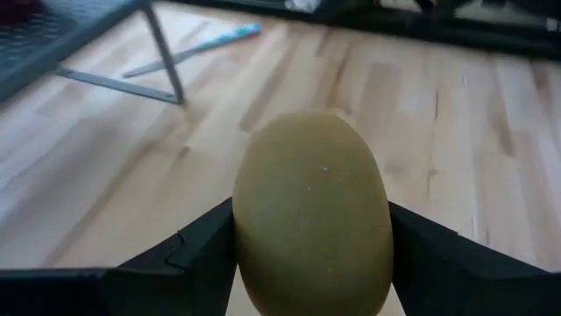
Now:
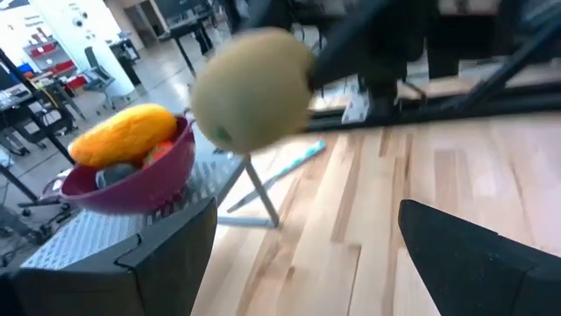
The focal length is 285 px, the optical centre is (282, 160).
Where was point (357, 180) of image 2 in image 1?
[284, 73]
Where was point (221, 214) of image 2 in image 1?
[115, 77]
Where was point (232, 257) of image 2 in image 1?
[119, 125]
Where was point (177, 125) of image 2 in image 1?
out of view
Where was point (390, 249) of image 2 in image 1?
hidden
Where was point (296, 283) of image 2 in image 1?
[188, 164]
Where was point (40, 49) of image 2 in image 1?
out of view
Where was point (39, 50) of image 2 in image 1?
out of view
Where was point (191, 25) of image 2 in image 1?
out of view
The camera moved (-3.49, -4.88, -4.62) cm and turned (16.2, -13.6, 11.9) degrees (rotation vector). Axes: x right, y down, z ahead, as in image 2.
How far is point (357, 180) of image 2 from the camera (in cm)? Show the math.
Match in image 1: (284, 73)
Lens distortion: small
Corrected for the turn = (284, 73) rotated by (-16.2, 13.6, -11.9) degrees = (342, 149)
Disparity in y = 149 - 180 = -31 px
Pixels from centre = 149 - 160 = -11 px
Depth = (focal length * move down - pixels from centre * move ahead) / disparity = (285 * (-4.88) - (-11) * (-4.62)) / (-31) = (-1390.8 - 50.82) / (-31) = -1441.62 / (-31) = 46.5 cm
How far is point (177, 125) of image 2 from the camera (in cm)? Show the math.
Match in image 1: out of view, so can't triangulate
Estimated depth: about 35.6 cm
